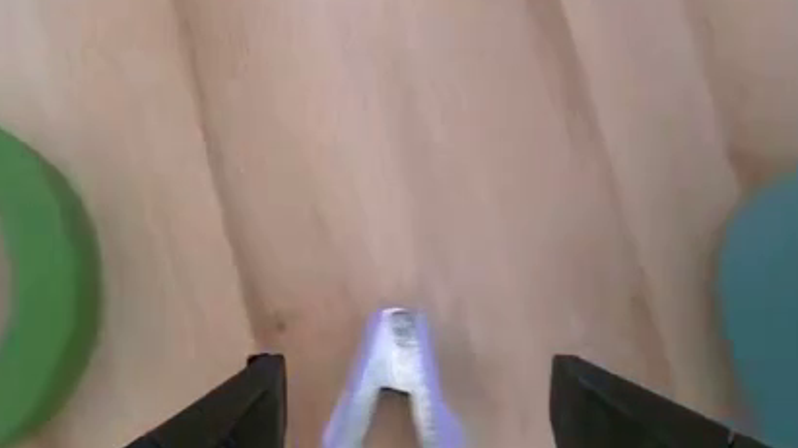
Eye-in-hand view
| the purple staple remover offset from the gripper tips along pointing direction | 8.9 cm |
